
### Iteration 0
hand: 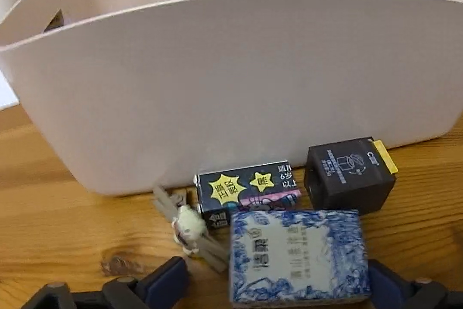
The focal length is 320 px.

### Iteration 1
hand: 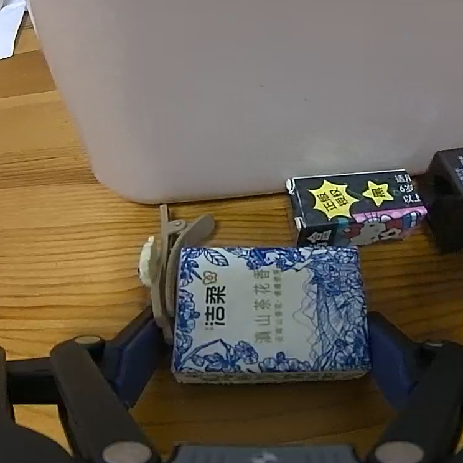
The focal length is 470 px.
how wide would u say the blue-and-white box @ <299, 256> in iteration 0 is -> about 62 millimeters
